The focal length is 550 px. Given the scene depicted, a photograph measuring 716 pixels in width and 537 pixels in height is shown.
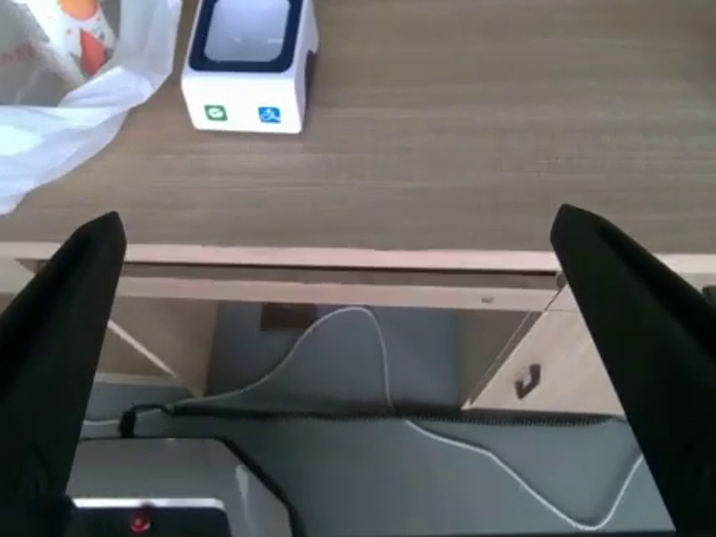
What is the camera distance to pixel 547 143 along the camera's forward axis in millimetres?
449

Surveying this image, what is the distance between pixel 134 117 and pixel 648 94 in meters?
0.435

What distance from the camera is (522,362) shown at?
0.710 m

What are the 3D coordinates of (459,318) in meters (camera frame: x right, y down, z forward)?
(0.196, 0.099, 1.110)

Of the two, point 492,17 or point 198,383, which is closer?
point 492,17

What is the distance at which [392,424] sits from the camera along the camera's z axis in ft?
3.451

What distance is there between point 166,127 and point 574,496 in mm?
928

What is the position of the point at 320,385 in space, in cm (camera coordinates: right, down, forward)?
(-7.6, 23.1, 108.0)

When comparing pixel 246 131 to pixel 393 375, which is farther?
pixel 393 375

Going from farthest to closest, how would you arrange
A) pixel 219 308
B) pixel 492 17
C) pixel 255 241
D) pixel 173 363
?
1. pixel 219 308
2. pixel 173 363
3. pixel 492 17
4. pixel 255 241

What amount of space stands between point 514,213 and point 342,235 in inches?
5.06

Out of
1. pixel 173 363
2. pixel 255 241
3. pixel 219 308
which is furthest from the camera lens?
pixel 219 308

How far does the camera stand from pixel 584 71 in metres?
0.482

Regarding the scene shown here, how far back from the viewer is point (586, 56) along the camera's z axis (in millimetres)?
490

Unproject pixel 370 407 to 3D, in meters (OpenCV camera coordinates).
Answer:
(0.021, 0.266, 1.065)

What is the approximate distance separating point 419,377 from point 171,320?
1.613ft

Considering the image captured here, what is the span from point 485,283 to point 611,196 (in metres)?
0.126

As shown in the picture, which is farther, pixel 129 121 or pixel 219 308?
pixel 219 308

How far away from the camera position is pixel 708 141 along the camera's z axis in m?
0.450

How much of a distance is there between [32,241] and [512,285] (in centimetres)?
41.1

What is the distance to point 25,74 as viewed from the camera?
0.490 m

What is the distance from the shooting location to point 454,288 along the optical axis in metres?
0.502

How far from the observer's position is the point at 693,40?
1.626ft
